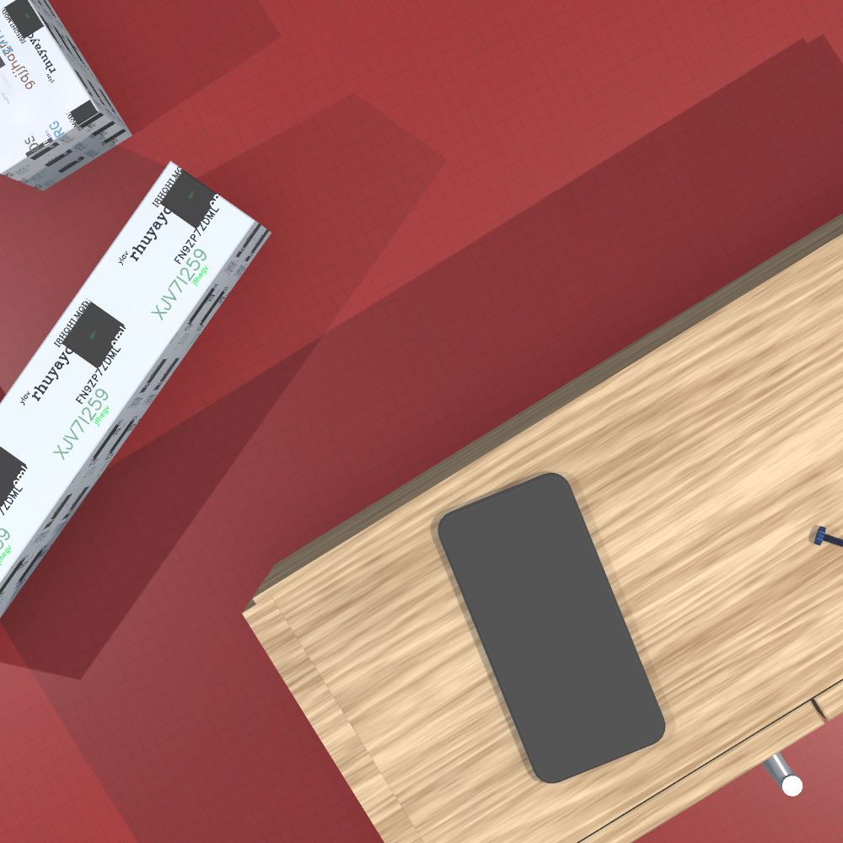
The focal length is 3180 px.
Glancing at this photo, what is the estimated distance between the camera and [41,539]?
174.8cm

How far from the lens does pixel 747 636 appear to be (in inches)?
63.66

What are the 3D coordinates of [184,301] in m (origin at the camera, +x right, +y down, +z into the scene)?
(-0.124, -0.063, 1.670)

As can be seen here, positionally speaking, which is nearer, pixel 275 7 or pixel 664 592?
pixel 664 592

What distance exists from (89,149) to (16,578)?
0.804 feet

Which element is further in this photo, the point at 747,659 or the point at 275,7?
the point at 275,7

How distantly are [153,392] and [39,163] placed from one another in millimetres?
161

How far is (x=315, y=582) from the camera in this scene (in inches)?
63.62

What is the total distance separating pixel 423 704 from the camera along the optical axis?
5.307 ft

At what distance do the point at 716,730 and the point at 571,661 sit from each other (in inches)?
3.26

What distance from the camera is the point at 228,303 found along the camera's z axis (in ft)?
6.092

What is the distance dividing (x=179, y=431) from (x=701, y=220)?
0.328m

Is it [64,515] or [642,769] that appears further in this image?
[64,515]

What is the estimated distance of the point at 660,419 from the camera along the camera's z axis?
5.295 ft

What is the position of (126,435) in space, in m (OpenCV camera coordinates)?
(-0.170, 0.008, 1.834)

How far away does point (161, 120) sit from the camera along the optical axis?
6.083 feet

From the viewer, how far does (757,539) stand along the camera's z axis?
161.6cm
